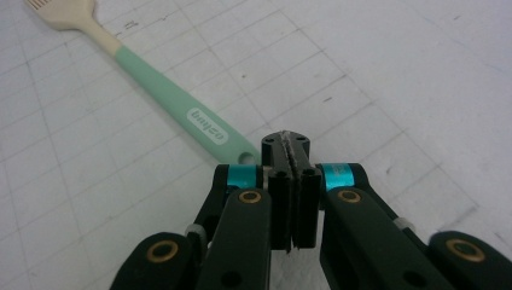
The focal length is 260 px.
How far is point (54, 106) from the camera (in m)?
0.140
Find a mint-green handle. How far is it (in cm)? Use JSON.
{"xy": [219, 138], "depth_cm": 12.1}
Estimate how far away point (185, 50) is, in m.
0.147
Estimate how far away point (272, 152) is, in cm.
8.4
